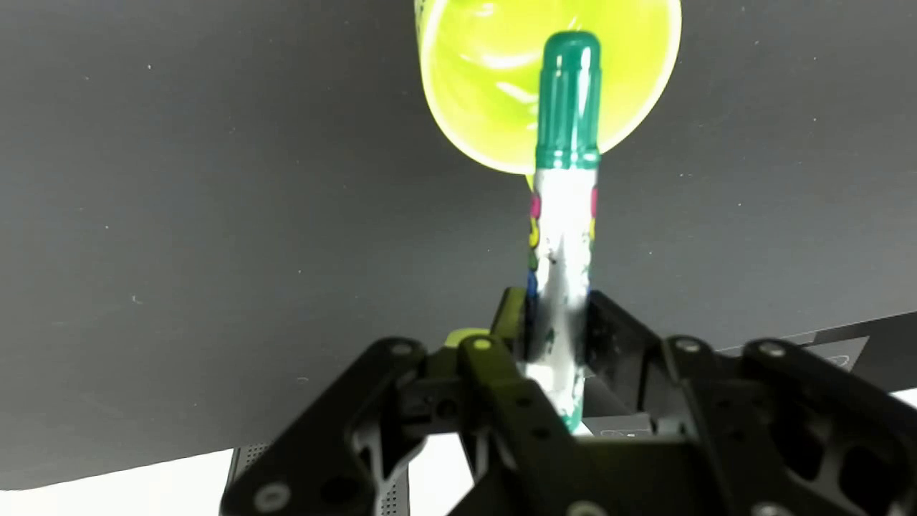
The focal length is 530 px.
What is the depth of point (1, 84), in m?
0.25
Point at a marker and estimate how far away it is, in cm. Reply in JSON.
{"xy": [562, 221], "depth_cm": 15.0}
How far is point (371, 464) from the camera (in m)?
0.09
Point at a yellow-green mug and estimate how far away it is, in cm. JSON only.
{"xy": [482, 36], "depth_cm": 25.2}
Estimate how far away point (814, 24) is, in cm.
27.5
